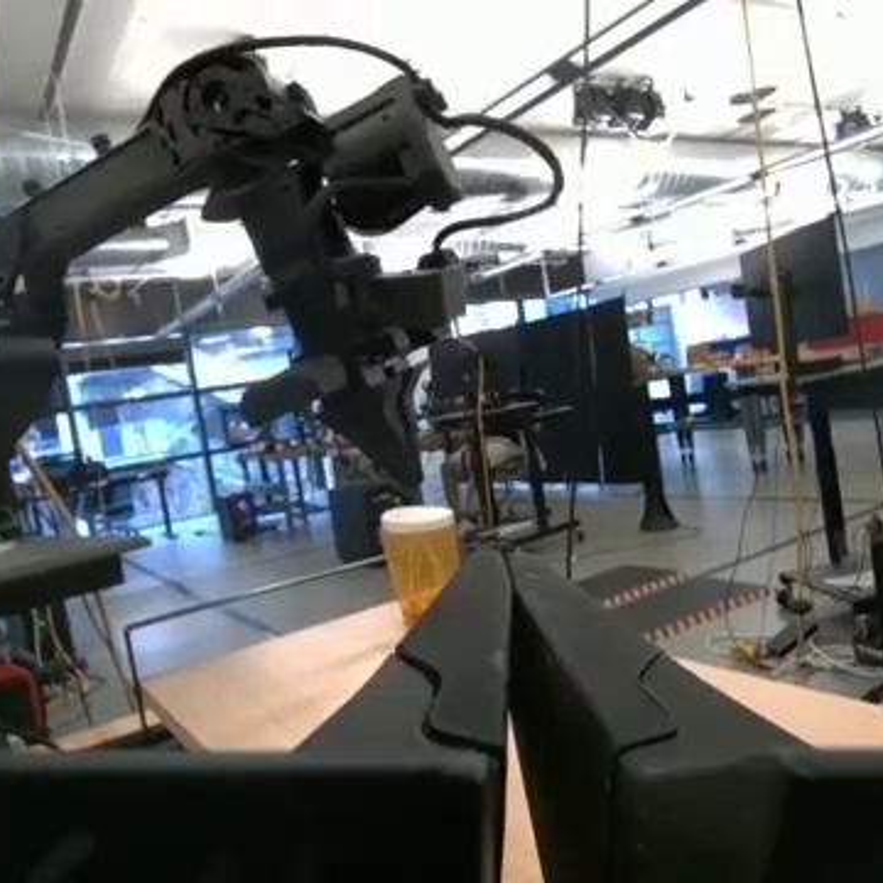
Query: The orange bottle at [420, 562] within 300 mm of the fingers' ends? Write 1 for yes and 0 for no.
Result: 0
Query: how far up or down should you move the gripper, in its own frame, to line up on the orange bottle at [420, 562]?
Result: down by 181 mm
